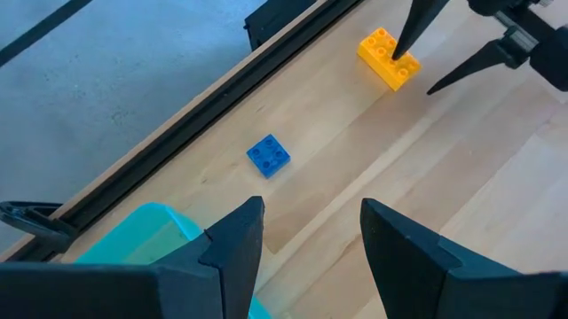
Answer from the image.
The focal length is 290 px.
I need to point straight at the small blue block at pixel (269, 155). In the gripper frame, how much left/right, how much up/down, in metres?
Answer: Left by 0.028 m / down by 0.037 m
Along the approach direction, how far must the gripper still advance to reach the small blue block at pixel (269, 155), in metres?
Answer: Roughly 0.179 m
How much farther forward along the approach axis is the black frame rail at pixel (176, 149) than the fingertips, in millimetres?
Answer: Roughly 198 mm
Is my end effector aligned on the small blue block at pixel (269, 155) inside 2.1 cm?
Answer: No
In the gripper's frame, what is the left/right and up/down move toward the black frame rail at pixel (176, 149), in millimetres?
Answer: Left by 129 mm / down by 36 mm
